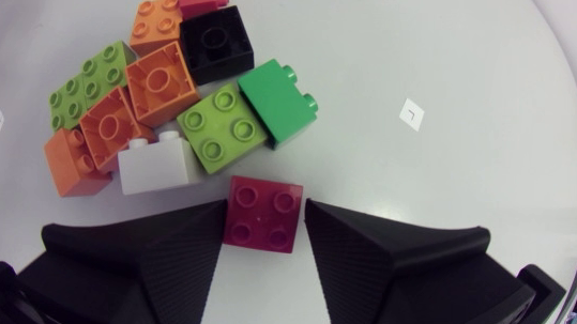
The camera sees the dark red brick at [263, 215] at a depth of 12.2 cm.
From the look of it, the white brick at [156, 165] is 8.8 cm from the camera.
When the lime green brick at [217, 125] and the spot at pixel [138, 230] are compared by distance to the camera, the closer is the spot at pixel [138, 230].
In camera coordinates, the spot at pixel [257, 299] has a depth of 12.0 cm.
The distance from the white brick at [156, 165] to the dark red brick at [263, 215] is 5.9 cm.
The spot at pixel [310, 127] has a depth from the camera of 12.8 cm.
The estimated distance from the spot at pixel [310, 127] to the lime green brick at [217, 125] is 5.0 cm.
From where the picture was taken, the spot at pixel [440, 216] is about 13.4 cm away.
